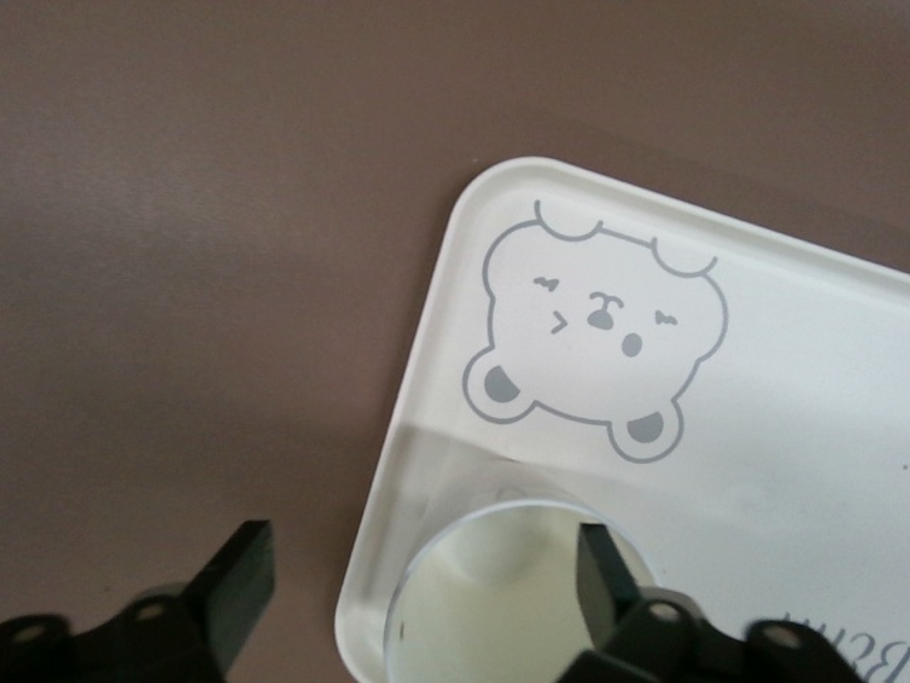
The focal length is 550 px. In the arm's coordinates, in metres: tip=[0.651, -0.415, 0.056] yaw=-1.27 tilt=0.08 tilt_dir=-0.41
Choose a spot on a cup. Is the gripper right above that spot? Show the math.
Cup: at (485, 611)
Where the gripper would land: (425, 524)
Offset right in the picture ≈ 0.022 m
Offset up in the picture ≈ -0.037 m
Picture right, in the arm's axes = (cos(yaw), sin(yaw)) = (cos(-1.27), sin(-1.27)) = (0.296, -0.955)
Picture up, in the arm's axes = (-sin(yaw), cos(yaw)) = (0.955, 0.296)
Move = offset right × picture right + offset up × picture up = 0.022 × (0.296, -0.955) + (-0.037) × (0.955, 0.296) = (-0.029, -0.032) m
New position = tip + move = (0.651, -0.415) + (-0.029, -0.032) = (0.622, -0.447) m
Length of the move = √((-0.029)² + (-0.032)²) = 0.043 m
Lined up (within 0.02 m)? 0.043 ≥ 0.02, so no
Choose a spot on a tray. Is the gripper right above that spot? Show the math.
Tray: at (697, 366)
Where the gripper would land: (425, 524)
Offset right in the picture ≈ 0.112 m
Offset up in the picture ≈ 0.051 m
Picture right, in the arm's axes = (cos(yaw), sin(yaw)) = (cos(-1.27), sin(-1.27)) = (0.296, -0.955)
Picture up, in the arm's axes = (-sin(yaw), cos(yaw)) = (0.955, 0.296)
Move = offset right × picture right + offset up × picture up = 0.112 × (0.296, -0.955) + 0.051 × (0.955, 0.296) = (0.082, -0.092) m
New position = tip + move = (0.651, -0.415) + (0.082, -0.092) = (0.733, -0.507) m
Length of the move = √(0.082² + (-0.092)²) = 0.123 m
Lined up (within 0.02 m)? 0.123 ≥ 0.02, so no
